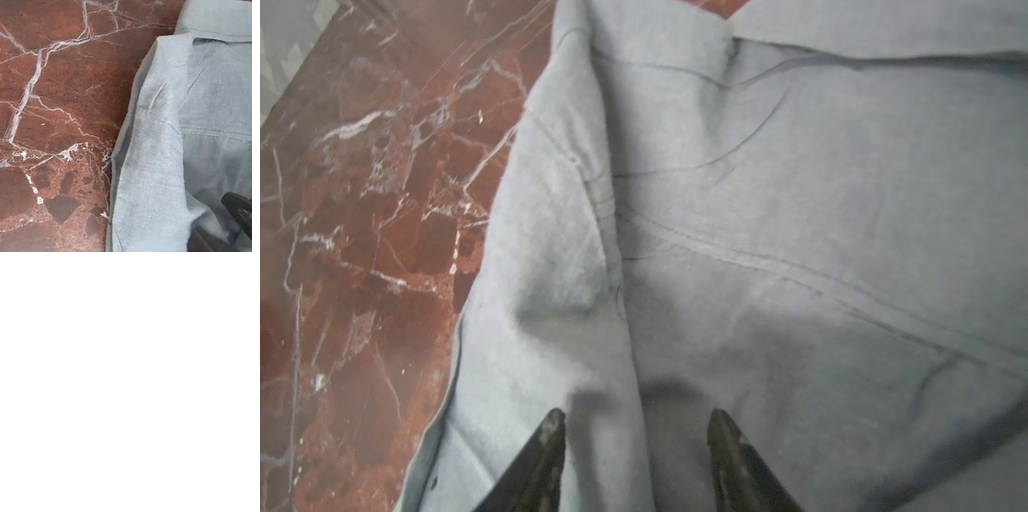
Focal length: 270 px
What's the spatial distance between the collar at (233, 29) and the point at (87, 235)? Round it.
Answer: 22 cm.
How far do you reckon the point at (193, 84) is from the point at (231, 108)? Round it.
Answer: 5 cm.
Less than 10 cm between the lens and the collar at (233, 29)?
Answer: Nope.
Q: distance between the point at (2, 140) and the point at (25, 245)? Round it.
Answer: 9 cm.
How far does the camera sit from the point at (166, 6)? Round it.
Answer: 28 cm.
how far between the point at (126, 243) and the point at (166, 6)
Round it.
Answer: 21 cm.
